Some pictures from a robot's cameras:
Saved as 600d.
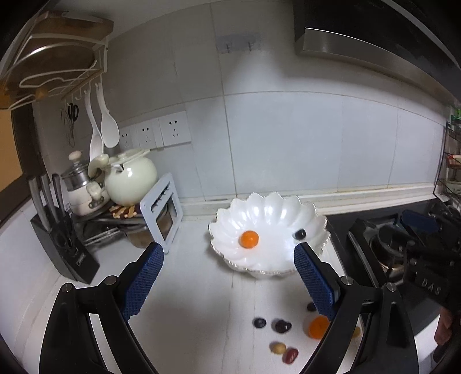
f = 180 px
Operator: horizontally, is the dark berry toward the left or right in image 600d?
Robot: Right.
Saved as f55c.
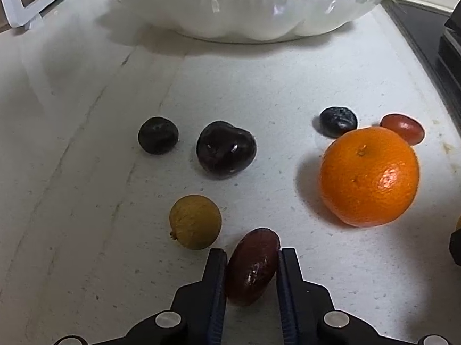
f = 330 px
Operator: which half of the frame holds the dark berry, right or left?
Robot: Left.
